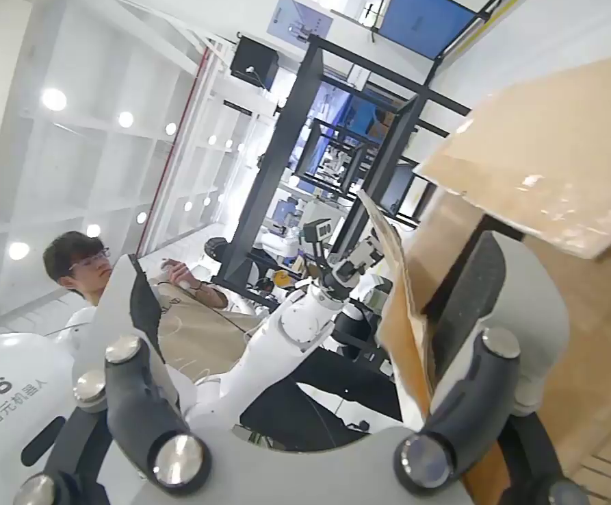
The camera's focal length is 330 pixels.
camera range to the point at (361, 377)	1.10 meters
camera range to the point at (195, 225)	6.76 meters
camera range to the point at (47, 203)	4.35 meters
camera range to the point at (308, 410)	1.03 meters
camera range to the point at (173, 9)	3.86 meters
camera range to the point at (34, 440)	0.38 meters
